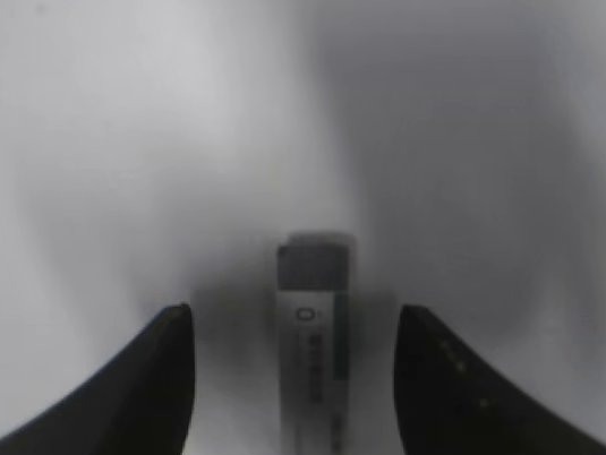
**Question:** Estimate depth: the point at (76,383). Answer in a sentence.
**Answer:** I'd estimate 14.1cm.

**Question:** Estimate depth: the point at (151,32). Answer in a sentence.
**Answer:** I'd estimate 11.1cm.

**Question:** Estimate depth: the point at (54,32). Answer in a sentence.
**Answer:** I'd estimate 11.1cm.

**Question:** Estimate depth: the point at (605,89). Answer in a sentence.
**Answer:** I'd estimate 11.3cm.

**Question:** Estimate depth: the point at (204,164). Answer in a sentence.
**Answer:** I'd estimate 12.0cm.

